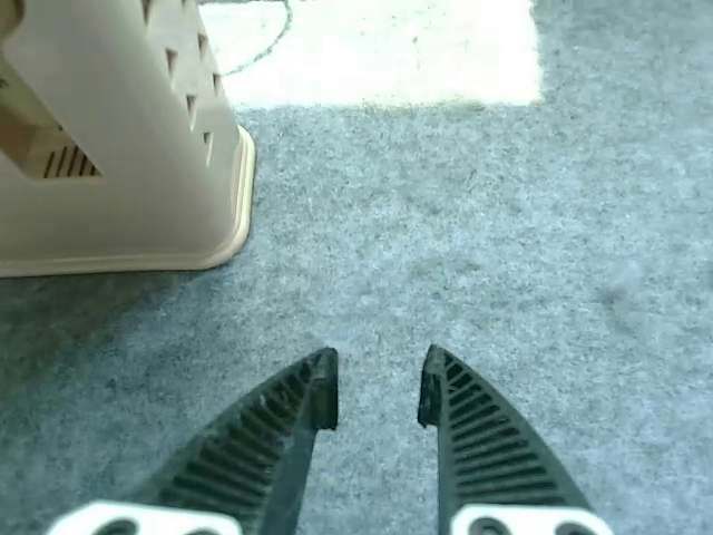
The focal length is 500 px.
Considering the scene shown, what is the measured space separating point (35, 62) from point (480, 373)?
15.3 cm

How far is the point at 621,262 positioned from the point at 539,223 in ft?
0.110

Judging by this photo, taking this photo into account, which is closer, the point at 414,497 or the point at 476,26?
the point at 414,497

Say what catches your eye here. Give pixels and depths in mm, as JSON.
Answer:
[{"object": "basket", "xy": [111, 144], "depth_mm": 135}]

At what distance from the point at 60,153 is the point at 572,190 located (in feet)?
0.616

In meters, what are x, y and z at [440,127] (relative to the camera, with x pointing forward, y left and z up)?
(0.228, -0.032, 0.064)

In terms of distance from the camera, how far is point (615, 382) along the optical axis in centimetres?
17.3

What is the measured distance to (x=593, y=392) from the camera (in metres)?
0.171

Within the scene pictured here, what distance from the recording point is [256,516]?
79mm

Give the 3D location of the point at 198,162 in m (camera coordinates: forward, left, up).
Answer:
(0.161, 0.055, 0.034)

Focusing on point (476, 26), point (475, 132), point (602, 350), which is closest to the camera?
point (602, 350)

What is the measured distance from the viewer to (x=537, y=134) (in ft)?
0.740

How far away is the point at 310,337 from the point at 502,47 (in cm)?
17.6

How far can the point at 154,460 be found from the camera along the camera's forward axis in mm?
164

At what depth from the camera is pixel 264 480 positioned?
0.284ft

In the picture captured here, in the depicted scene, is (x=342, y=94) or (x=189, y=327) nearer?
(x=189, y=327)

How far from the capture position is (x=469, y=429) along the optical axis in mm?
96

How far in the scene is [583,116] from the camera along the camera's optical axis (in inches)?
9.04
